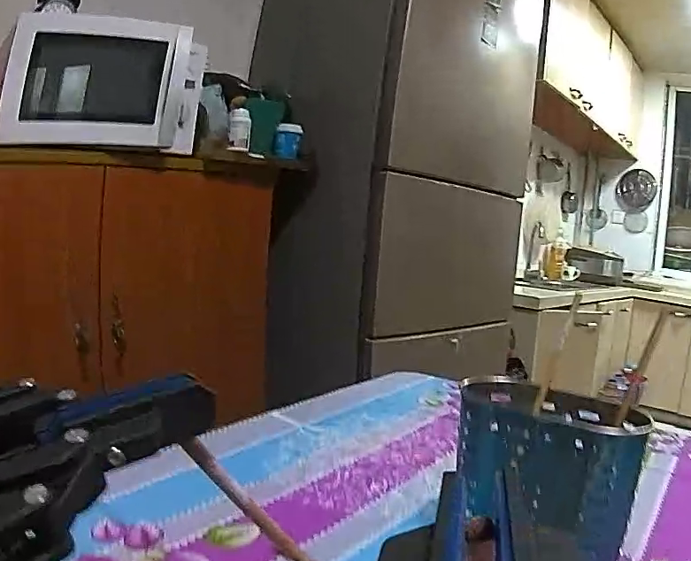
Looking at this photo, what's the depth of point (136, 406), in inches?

approximately 6.2 inches

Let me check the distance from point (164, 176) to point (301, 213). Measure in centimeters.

approximately 38.1 centimeters

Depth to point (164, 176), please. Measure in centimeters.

approximately 100.4 centimeters

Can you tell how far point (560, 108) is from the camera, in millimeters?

approximately 2372 millimeters

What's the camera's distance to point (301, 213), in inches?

approximately 50.7 inches

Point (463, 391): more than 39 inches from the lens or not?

no

